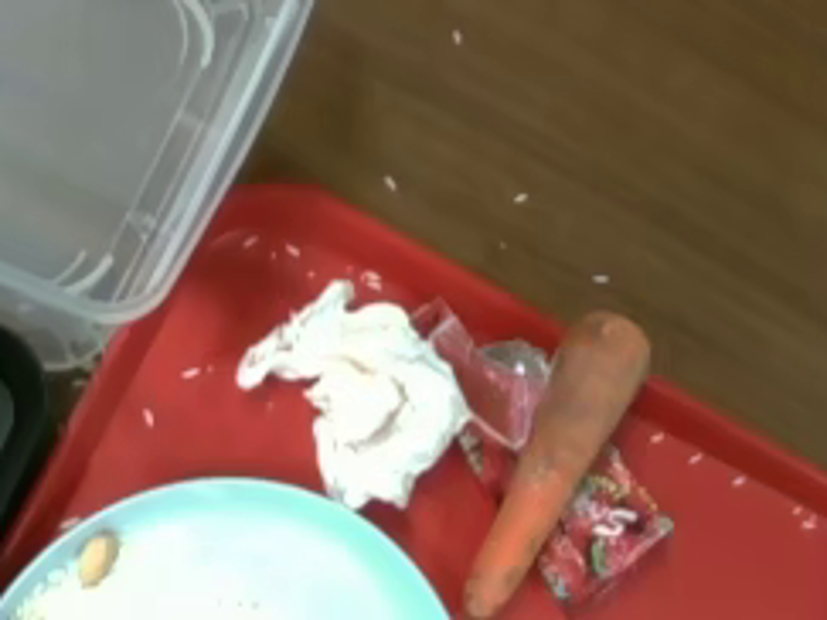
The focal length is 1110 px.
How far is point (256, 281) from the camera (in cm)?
44.0
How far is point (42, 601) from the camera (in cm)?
37.6
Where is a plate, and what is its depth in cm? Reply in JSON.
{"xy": [256, 536], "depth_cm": 40.5}
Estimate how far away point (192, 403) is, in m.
0.418
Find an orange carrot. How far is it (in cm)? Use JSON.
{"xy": [597, 373], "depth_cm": 43.0}
